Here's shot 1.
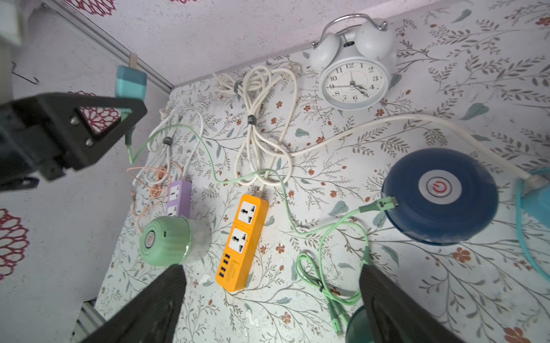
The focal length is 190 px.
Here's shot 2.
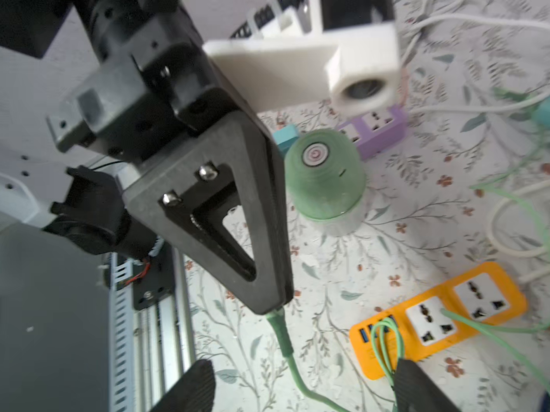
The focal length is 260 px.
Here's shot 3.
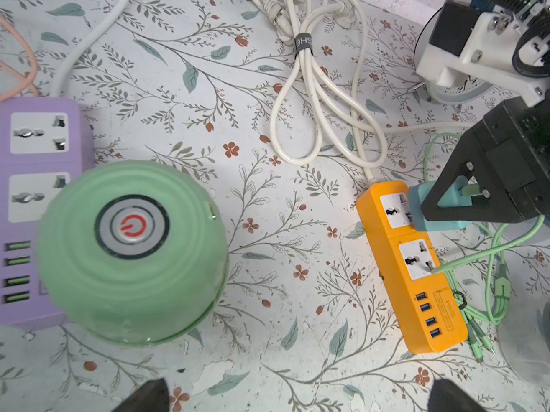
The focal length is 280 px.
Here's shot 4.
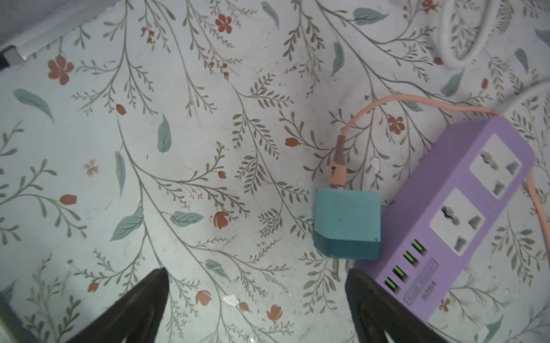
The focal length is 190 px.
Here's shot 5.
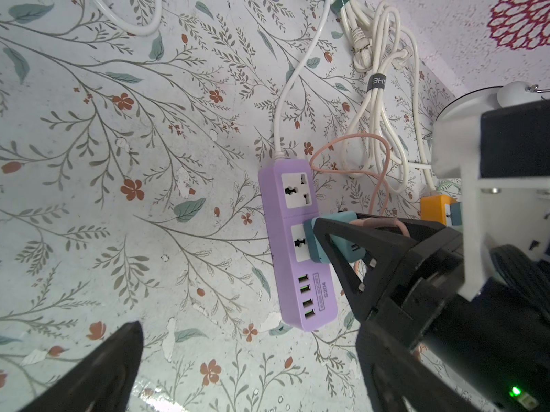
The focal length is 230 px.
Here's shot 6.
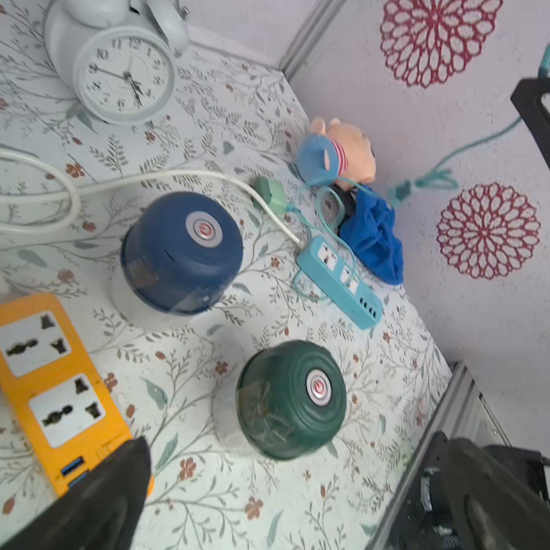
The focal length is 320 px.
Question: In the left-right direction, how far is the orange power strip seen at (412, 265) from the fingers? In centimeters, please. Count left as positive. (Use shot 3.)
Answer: -10.2

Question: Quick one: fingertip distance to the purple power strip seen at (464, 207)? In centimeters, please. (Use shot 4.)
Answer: 14.5

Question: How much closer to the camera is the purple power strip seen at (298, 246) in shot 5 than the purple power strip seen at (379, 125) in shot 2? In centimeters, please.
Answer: 13.9

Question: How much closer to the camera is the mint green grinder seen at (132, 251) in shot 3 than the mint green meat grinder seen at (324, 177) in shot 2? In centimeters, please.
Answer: 13.2

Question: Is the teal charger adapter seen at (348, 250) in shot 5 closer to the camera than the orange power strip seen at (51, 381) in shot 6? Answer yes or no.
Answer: yes

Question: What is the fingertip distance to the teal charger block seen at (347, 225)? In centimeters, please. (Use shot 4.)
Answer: 6.9

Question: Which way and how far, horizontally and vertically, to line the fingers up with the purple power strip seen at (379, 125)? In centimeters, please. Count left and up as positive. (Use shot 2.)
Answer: (-9.9, 4.6)

